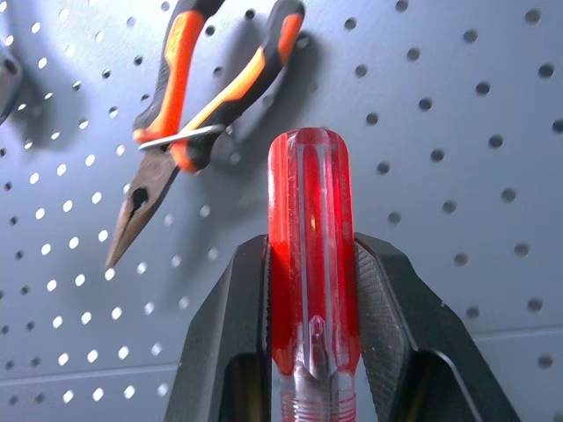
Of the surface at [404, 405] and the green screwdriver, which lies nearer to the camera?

Not in this picture.

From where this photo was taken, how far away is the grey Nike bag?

Not visible.

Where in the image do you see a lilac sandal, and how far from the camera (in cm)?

Not in the image.

